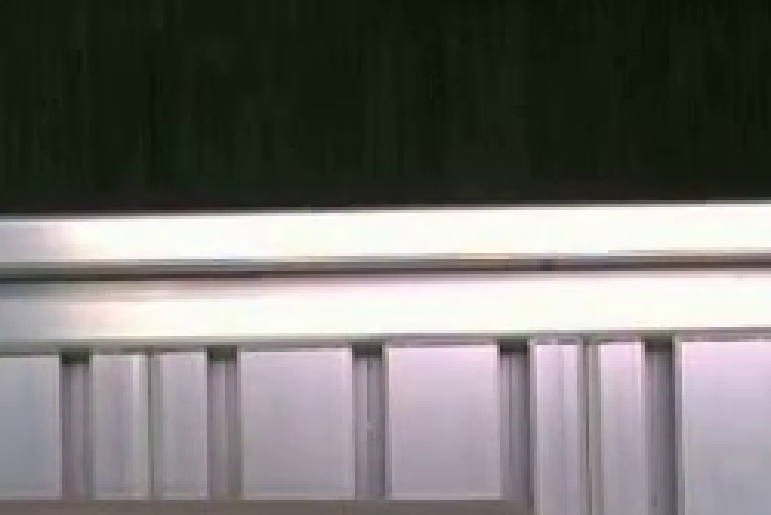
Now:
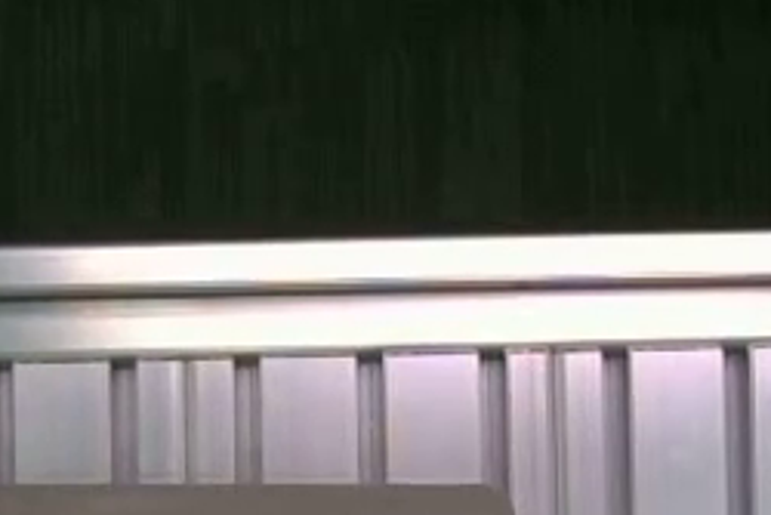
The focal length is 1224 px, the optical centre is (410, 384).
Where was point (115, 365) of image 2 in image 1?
[66, 359]
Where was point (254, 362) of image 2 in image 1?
[231, 355]
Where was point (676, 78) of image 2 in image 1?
[693, 63]
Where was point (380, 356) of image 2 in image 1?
[381, 347]
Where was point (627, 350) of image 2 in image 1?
[673, 340]
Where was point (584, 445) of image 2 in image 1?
[622, 454]
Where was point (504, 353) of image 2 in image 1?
[528, 344]
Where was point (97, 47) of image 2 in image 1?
[82, 30]
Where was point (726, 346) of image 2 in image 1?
out of view
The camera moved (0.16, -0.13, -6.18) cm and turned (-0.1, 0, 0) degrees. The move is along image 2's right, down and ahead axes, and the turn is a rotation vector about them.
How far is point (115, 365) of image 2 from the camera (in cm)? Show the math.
In image 1: (66, 359)
Lens distortion: small
Corrected for the turn = (66, 359) rotated by (0.1, 0, 0) degrees = (66, 357)
Parallax in x = 66 - 115 = -49 px
Pixels from centre = 66 - 410 = -344 px
Depth = (focal length × move right - pixels from centre × move ahead) / parallax = (1224 × 0.16 - (-344) × (-6.18)) / (-49) = (195.84 - 2125.92) / (-49) = -1930.08 / (-49) = 39.4 cm
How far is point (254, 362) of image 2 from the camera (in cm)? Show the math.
In image 1: (231, 355)
Lens distortion: small
Corrected for the turn = (231, 355) rotated by (0.1, 0, 0) degrees = (231, 353)
Parallax in x = 231 - 254 = -23 px
Pixels from centre = 231 - 410 = -179 px
Depth = (focal length × move right - pixels from centre × move ahead) / parallax = (1224 × 0.16 - (-179) × (-6.18)) / (-23) = (195.84 - 1106.22) / (-23) = -910.38 / (-23) = 39.6 cm
